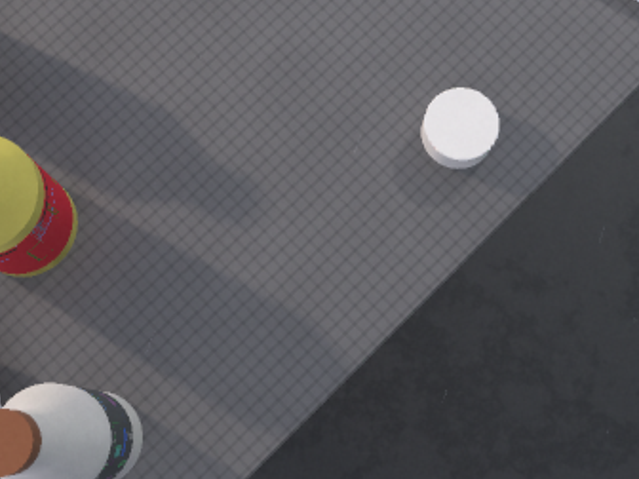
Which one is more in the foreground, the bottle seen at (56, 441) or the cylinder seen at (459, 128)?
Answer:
bottle
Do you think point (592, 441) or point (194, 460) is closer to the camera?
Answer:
point (194, 460)
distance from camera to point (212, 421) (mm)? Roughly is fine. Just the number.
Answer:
770
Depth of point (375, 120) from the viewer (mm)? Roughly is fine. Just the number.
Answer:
802
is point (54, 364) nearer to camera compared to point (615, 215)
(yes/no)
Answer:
yes
